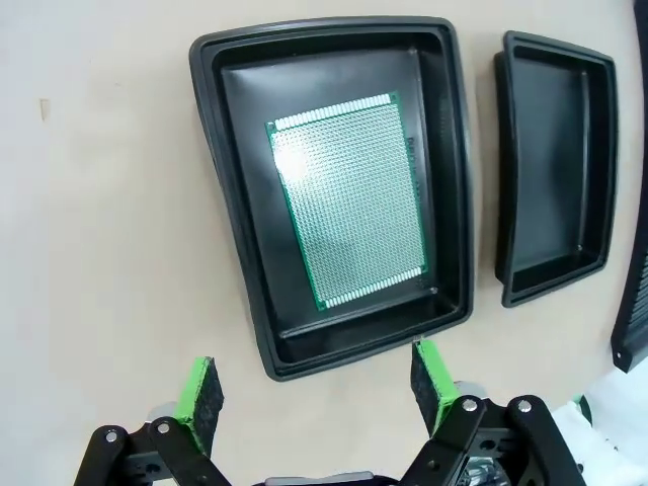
[INFO] point <368, 167>/point <211, 118> farther from lens: Point <368, 167>.
[INFO] point <466, 247> camera depth: 21.5 cm.
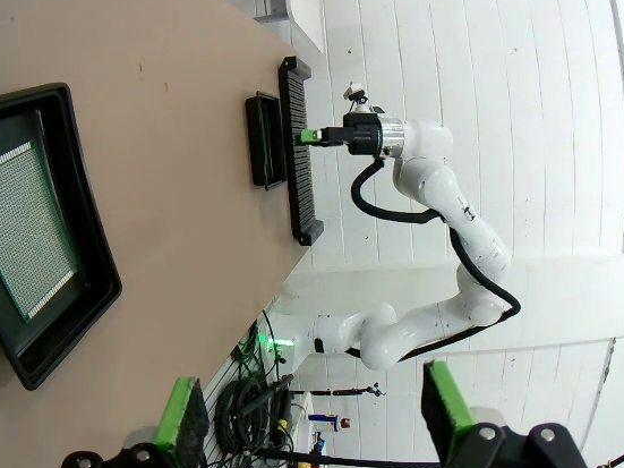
[INFO] point <258, 441>/point <325, 263> farther from lens: Point <325, 263>.
[INFO] point <169, 273> camera depth: 47.4 cm.
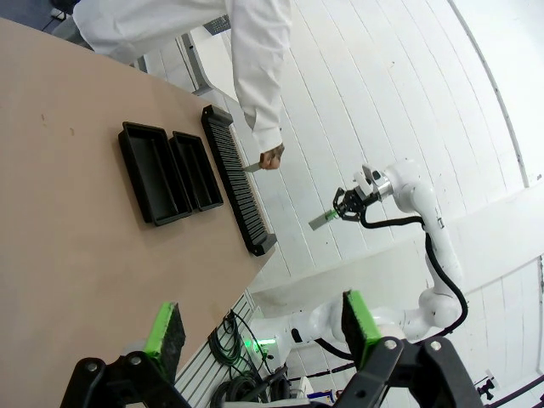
[INFO] point <9, 266>/point <167, 50> farther from lens: Point <167, 50>.
[INFO] point <340, 56> camera depth: 192.4 cm.
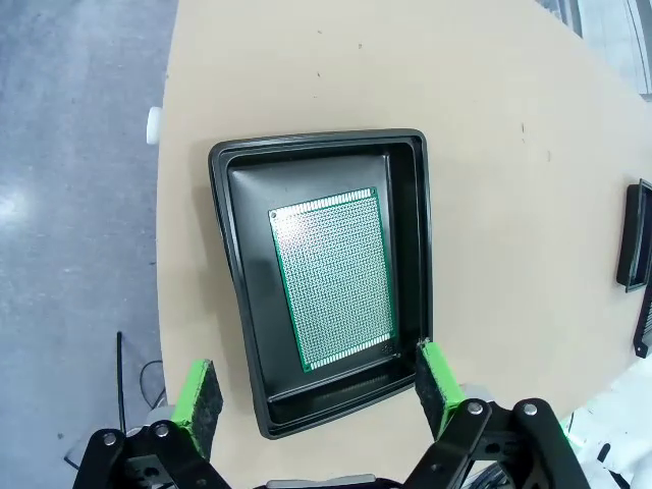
[INFO] point <492, 201>/point <308, 120> farther from lens: Point <492, 201>.
[INFO] point <450, 469> camera depth: 7.5 cm.
